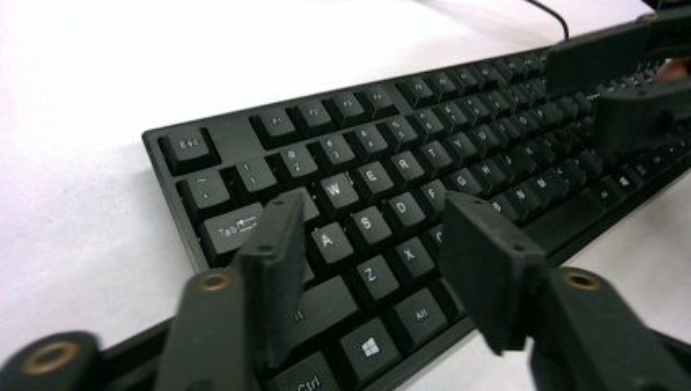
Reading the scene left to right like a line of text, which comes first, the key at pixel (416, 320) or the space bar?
the key
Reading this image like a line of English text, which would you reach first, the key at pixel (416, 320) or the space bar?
the key
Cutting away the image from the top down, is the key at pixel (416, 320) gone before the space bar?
no
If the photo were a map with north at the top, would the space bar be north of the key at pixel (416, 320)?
yes
